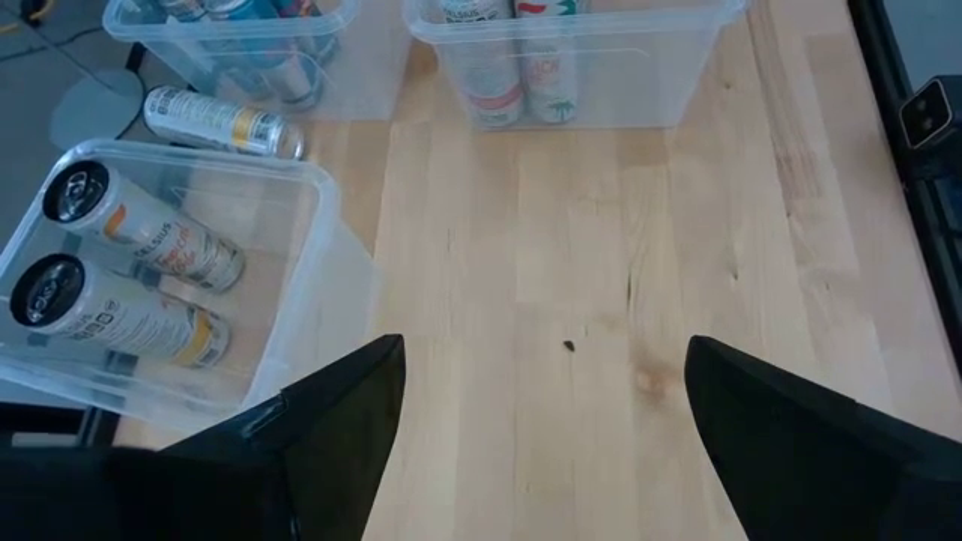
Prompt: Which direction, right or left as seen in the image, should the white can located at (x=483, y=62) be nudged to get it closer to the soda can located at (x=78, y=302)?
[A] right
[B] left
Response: [B] left

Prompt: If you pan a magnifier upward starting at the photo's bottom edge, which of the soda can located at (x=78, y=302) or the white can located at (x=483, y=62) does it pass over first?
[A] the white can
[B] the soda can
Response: [B] the soda can

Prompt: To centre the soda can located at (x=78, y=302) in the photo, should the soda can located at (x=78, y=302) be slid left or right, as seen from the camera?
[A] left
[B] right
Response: [B] right

